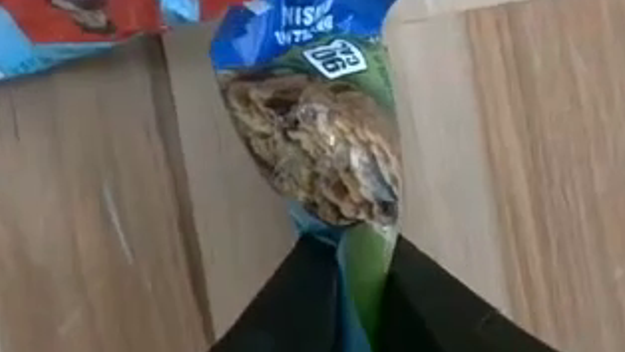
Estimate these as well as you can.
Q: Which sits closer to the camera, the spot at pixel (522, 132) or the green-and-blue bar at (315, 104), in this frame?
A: The green-and-blue bar at (315, 104)
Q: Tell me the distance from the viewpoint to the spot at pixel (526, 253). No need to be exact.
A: 12 centimeters
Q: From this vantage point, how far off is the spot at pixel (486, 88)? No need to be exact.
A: 12 centimeters
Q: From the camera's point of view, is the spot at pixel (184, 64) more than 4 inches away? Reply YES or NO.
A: YES
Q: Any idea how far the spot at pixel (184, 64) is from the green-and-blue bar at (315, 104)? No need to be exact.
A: 4 centimeters
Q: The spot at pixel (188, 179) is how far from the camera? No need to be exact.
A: 13 centimeters
